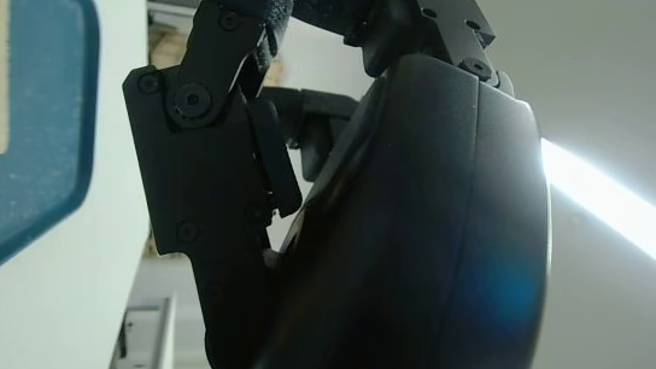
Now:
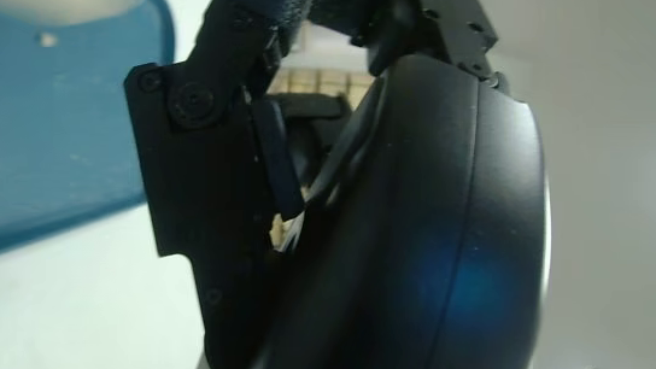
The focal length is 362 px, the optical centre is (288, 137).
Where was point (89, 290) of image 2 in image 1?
[27, 301]
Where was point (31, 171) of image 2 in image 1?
out of view
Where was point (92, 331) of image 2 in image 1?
[30, 339]
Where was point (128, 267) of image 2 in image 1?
[58, 272]
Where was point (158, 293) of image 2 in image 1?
[83, 291]
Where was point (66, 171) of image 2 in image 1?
[6, 192]
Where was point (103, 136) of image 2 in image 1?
[36, 150]
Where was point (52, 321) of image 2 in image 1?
out of view
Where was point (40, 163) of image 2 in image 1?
out of view
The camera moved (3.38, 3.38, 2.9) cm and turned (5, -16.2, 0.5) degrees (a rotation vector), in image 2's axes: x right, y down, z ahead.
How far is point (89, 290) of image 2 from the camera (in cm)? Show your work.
In image 1: (27, 301)
Lens distortion: small
Without the rotation = (27, 301) rotated by (-5, 16.2, -0.5) degrees = (154, 316)
Disparity in x = 154 - 89 = 65 px
Pixels from centre = 154 - 288 = -134 px
Depth = (focal length * move right - pixels from centre * move ahead) / disparity = (362 * 3.38 - (-134) * 2.9) / 65 = (1223.56 - (-388.6)) / 65 = 1612.16 / 65 = 24.8 cm
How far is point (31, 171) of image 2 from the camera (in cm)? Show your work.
In image 1: out of view, so can't triangulate
Depth ~ 19.6 cm
